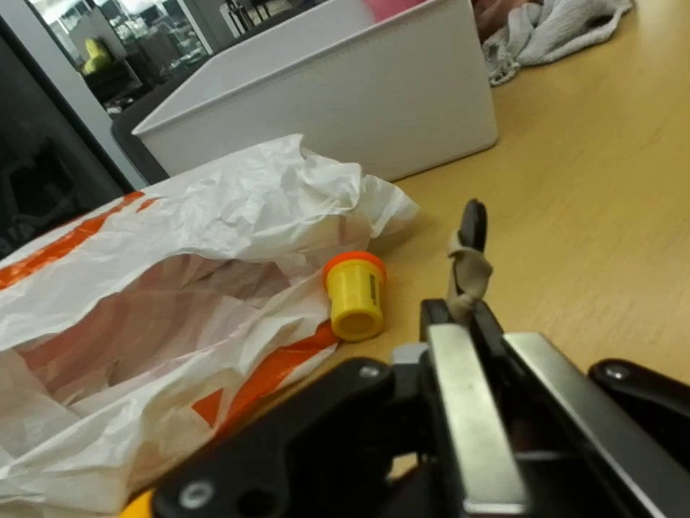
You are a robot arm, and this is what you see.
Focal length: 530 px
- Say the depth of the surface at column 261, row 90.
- ~520 mm
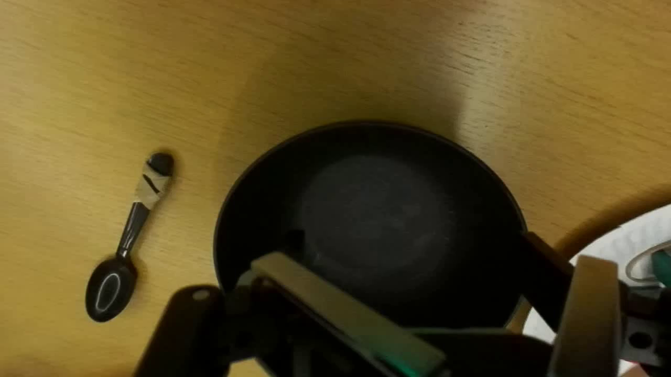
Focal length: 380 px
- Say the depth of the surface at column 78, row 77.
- ~246 mm
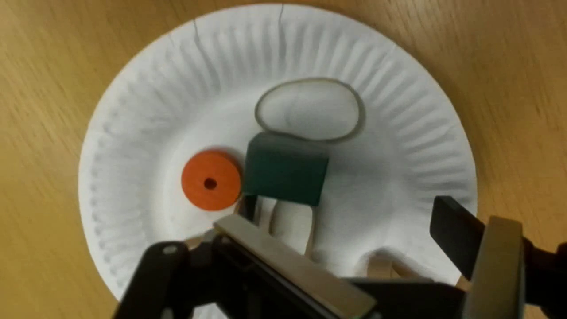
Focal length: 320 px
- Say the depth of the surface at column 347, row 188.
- ~196 mm
